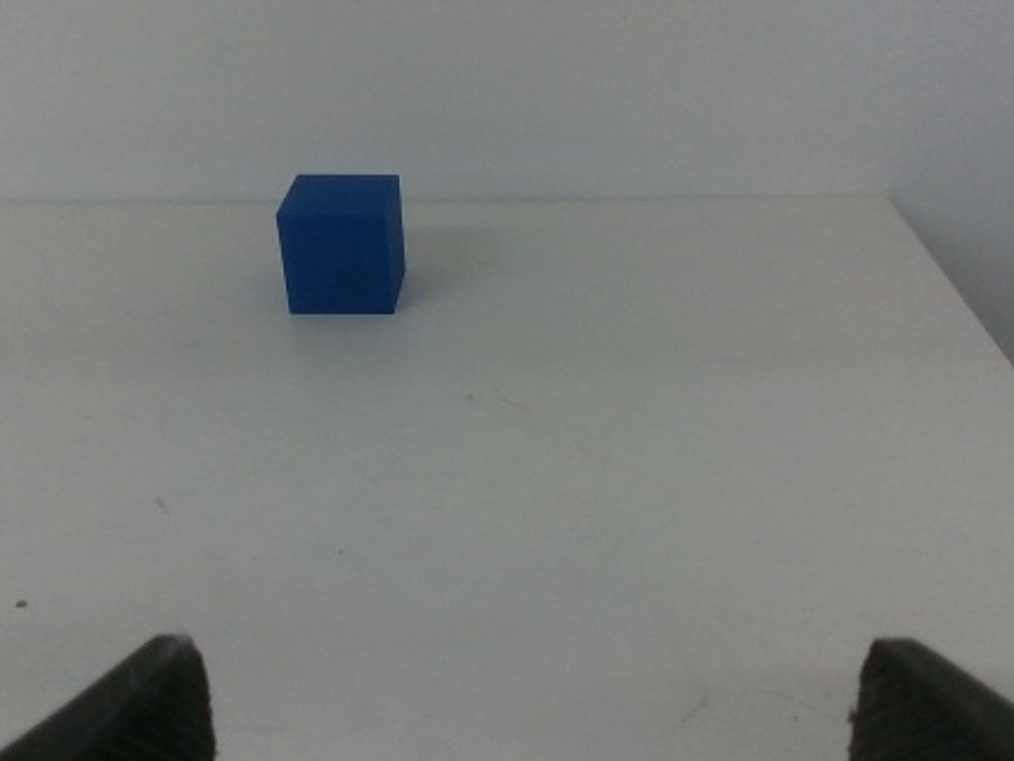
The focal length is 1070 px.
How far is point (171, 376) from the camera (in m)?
0.473
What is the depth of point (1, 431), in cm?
43.9
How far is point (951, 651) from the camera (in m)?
0.326
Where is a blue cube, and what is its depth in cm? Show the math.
Pixel: (339, 213)
Endpoints: (340, 176), (340, 313)
Span in pixels = 313 − 176 = 137 px
Physical span ≈ 6.6 cm
Distance from the camera = focal length × physical span ÷ span in pixels = 1070 × 6.6 ÷ 137 = 51.5 cm
